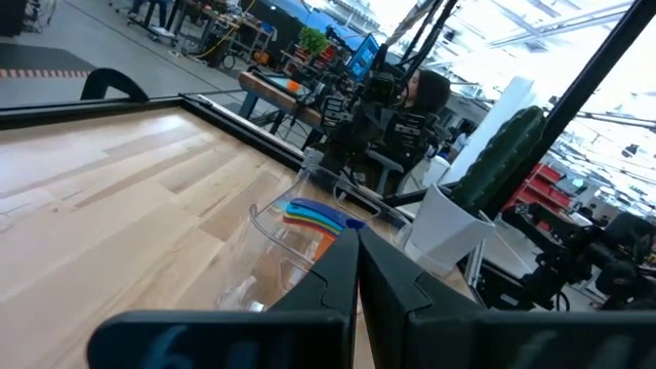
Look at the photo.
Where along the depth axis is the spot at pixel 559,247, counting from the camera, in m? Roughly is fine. 0.82
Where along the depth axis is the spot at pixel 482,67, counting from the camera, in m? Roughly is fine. 4.66
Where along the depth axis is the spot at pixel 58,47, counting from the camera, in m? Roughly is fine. 2.98
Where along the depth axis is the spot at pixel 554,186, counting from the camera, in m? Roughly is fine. 4.44
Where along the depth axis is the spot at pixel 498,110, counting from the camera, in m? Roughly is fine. 4.03
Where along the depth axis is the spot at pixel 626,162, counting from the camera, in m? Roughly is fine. 4.09
